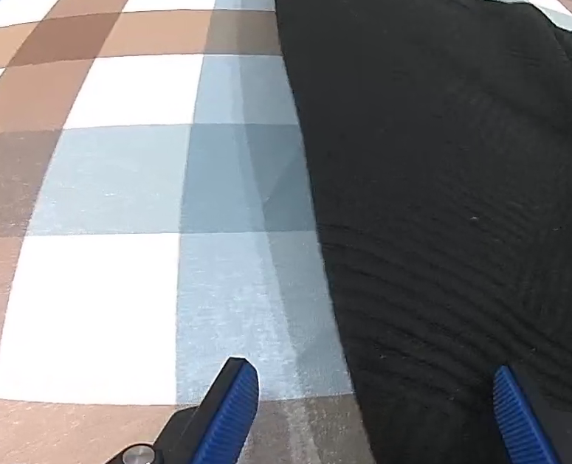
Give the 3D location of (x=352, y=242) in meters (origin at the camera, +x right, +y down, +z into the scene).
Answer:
(0.025, 0.004, 0.172)

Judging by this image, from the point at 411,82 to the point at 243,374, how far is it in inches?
7.11

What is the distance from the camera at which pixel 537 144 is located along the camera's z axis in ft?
0.711

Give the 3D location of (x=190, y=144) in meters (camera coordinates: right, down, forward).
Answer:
(-0.050, -0.045, 0.230)

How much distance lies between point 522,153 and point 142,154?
196 millimetres

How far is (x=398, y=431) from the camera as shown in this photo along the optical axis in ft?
0.436

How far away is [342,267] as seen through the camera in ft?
0.547

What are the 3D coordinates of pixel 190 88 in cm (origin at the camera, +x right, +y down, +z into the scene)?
(-6.0, -8.5, 26.1)

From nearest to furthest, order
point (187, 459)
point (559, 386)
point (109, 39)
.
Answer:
point (187, 459) < point (559, 386) < point (109, 39)

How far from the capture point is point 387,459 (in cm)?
13.1

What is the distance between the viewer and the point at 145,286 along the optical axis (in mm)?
178

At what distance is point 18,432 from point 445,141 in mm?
225

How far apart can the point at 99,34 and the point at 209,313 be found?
248 mm

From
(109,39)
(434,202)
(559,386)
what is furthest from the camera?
(109,39)

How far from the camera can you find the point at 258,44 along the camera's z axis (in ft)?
0.978

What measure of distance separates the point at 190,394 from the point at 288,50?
187 millimetres

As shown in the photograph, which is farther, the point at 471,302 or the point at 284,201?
the point at 284,201

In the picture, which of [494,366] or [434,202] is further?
[434,202]

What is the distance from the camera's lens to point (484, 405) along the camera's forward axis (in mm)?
134

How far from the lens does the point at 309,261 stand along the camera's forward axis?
0.191 m

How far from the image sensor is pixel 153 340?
16.5 centimetres

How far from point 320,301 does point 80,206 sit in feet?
0.397

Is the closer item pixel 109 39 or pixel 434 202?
pixel 434 202
